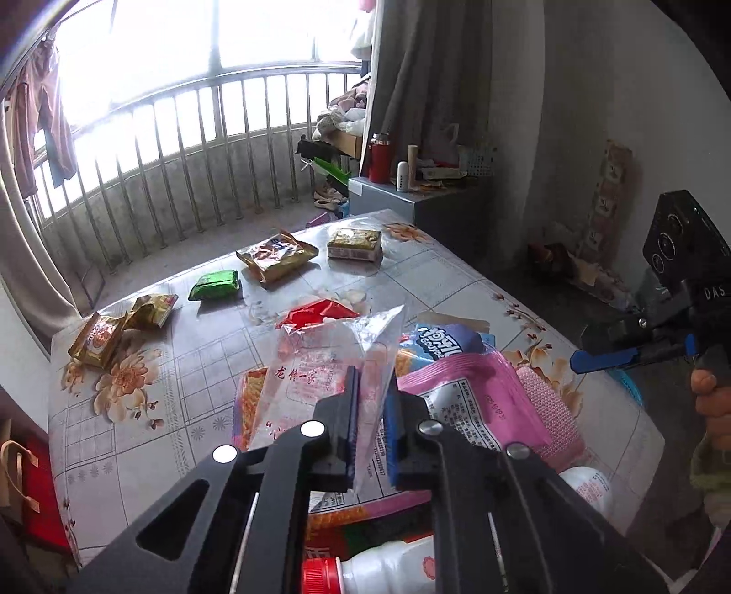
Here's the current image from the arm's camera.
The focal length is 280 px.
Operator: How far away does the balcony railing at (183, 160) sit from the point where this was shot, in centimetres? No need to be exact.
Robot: Somewhere near 131cm.
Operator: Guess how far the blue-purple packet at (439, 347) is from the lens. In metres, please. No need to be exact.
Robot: Close to 0.19m.
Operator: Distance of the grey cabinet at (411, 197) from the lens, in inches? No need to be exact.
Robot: Around 33in.
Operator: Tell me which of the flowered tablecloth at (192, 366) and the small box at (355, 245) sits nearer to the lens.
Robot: Going with the flowered tablecloth.
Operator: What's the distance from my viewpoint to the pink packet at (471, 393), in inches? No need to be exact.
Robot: The camera is 6in from the pink packet at (471, 393).
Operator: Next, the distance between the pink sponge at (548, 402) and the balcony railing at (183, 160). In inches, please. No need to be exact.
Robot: Close to 78in.
